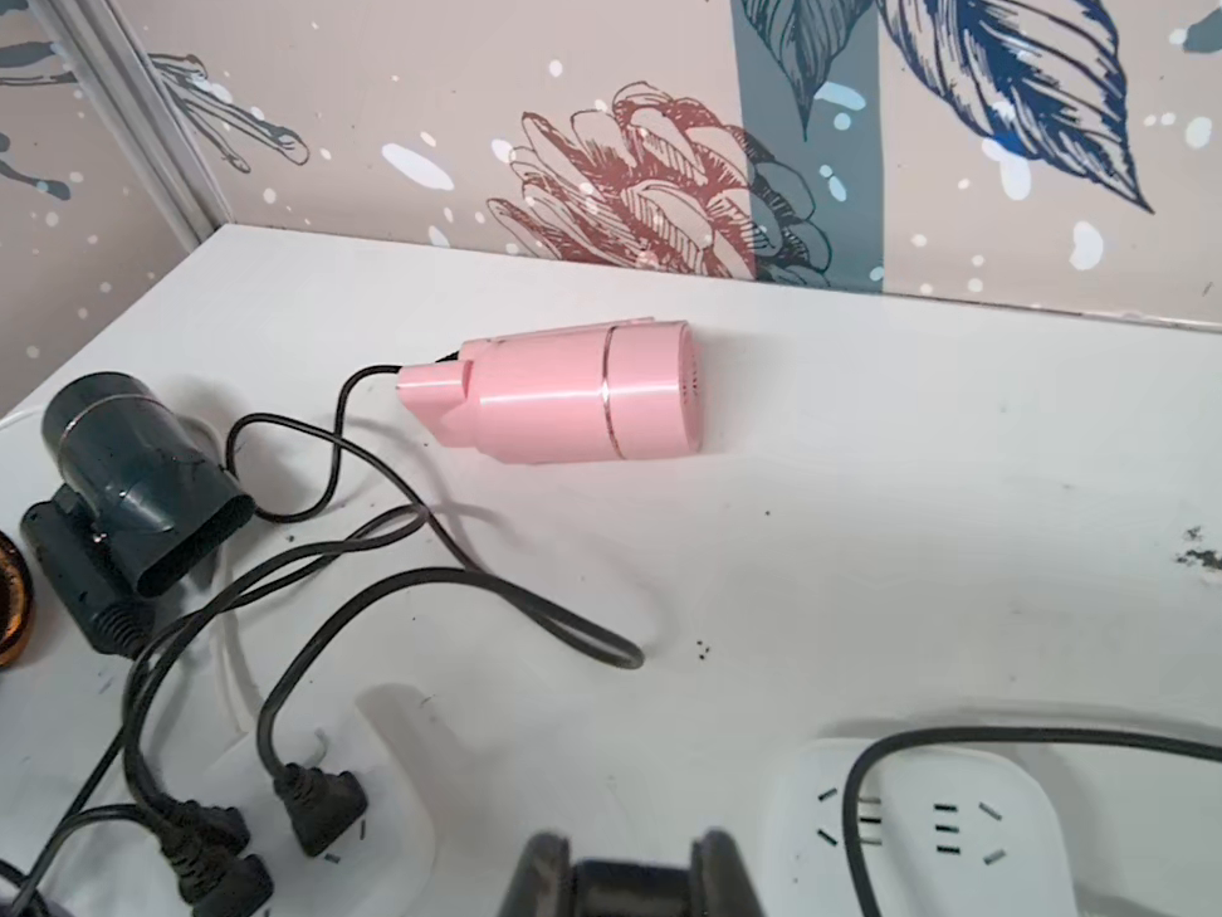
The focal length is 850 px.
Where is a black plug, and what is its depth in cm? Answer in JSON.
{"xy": [322, 798], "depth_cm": 31.7}
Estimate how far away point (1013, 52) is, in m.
0.439
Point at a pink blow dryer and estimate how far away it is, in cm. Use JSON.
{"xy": [565, 394], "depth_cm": 43.4}
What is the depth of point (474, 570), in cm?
44.0
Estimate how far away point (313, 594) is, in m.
0.455
